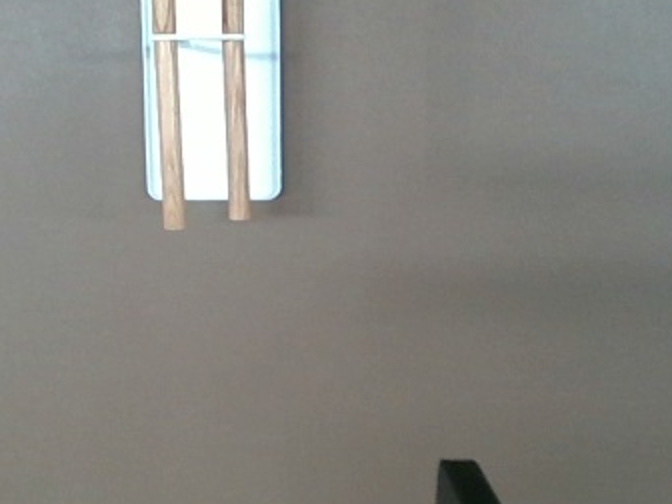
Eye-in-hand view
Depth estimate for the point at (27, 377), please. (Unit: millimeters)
630 millimetres
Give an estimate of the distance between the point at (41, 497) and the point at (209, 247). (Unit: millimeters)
265 millimetres
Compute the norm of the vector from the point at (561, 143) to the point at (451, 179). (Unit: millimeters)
87 millimetres
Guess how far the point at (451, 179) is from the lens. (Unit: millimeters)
612 millimetres
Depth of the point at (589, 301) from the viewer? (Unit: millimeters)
636 millimetres
